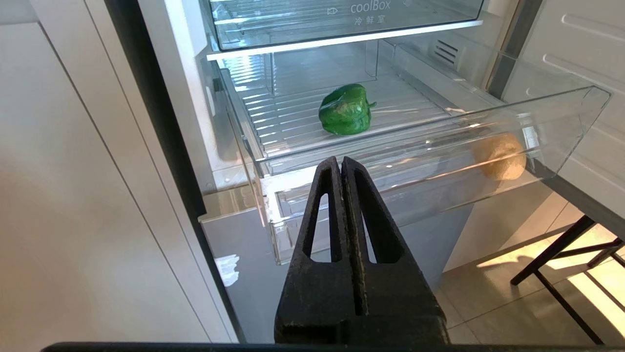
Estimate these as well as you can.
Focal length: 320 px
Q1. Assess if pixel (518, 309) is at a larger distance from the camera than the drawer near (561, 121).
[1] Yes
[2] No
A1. 1

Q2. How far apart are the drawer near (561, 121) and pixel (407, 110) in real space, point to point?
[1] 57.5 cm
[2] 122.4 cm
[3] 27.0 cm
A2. 3

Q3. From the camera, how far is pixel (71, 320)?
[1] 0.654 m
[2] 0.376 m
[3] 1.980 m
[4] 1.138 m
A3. 1

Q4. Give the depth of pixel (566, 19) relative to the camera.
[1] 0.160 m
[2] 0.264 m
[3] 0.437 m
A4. 3

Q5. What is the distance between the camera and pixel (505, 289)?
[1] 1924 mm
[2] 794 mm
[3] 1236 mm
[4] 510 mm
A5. 3

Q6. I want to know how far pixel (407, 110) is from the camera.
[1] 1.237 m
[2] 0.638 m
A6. 2

